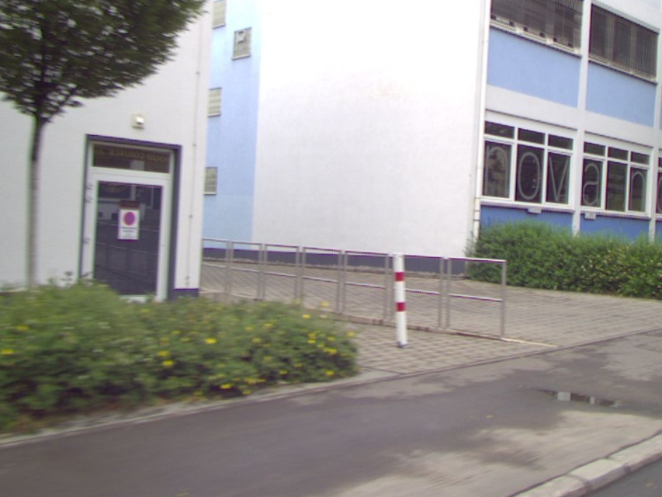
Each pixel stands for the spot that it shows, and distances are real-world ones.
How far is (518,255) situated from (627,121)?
7.51 meters

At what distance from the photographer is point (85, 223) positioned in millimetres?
12347

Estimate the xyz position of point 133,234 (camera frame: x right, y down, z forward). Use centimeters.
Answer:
(-326, -24, 1290)

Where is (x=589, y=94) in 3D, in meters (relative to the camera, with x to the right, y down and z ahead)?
(6.63, -3.79, 19.40)

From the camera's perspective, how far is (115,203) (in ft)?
41.6

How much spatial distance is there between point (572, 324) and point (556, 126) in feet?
32.0

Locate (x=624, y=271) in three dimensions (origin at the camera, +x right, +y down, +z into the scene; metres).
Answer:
(5.35, 0.39, 13.94)

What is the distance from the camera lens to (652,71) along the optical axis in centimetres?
2170

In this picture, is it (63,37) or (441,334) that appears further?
(441,334)

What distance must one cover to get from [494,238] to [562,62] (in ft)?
17.3

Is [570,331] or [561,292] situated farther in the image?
[561,292]

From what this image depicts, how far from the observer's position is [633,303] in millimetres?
12203

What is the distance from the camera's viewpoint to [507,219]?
16.4 meters

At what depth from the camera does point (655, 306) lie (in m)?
11.8

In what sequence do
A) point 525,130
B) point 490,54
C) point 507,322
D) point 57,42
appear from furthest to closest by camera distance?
point 525,130
point 490,54
point 507,322
point 57,42

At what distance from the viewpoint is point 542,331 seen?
371 inches

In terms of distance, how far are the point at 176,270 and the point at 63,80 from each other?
619cm

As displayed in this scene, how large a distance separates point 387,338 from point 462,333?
109 centimetres

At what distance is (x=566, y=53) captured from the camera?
18.6m

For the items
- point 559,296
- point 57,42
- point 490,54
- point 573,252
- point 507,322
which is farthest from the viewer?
point 490,54

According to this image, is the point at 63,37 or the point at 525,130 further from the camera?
the point at 525,130

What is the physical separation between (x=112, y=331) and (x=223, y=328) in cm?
95

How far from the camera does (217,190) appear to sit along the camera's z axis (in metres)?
24.1
